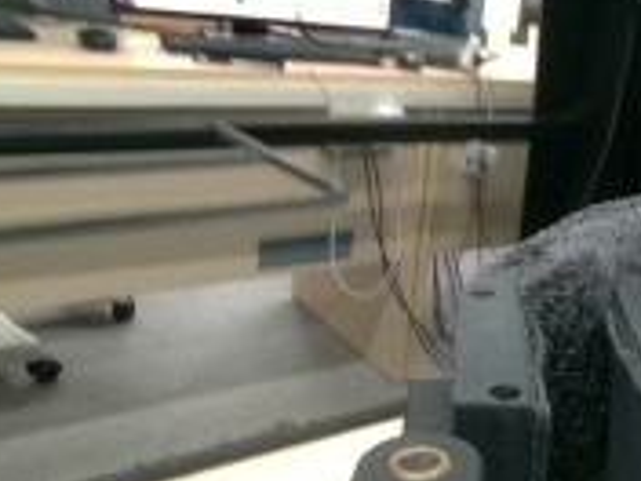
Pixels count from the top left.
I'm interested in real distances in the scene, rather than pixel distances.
The straight-line distance between point <140, 344> and point <289, 435> is 1.8 feet.
The distance separating point <63, 260> and point <289, 304> is roughly 3.0 feet.
Between point <355, 224> and point <584, 5>, the one lying at greater depth is point <355, 224>.
The scene depth at point <194, 347> is 6.8 feet.
The vector from point <194, 347> to point <584, 5> has a length of 4.1 feet.
The z-distance from the camera to point <289, 435> is 5.6 feet.
The scene depth at point <289, 304> is 7.7 feet.
